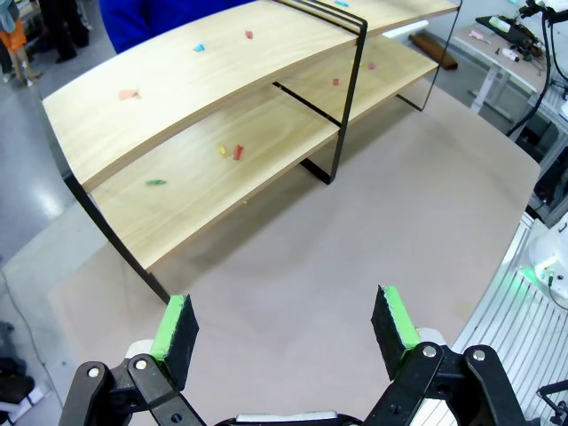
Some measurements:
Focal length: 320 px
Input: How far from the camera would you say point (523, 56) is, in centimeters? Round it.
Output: About 141 cm
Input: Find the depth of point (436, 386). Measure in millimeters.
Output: About 88 mm
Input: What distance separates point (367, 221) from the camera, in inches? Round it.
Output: About 25 in
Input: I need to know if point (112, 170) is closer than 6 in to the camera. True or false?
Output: False
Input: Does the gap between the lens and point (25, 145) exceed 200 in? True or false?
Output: False
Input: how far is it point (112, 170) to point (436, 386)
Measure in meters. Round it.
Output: About 0.29 m
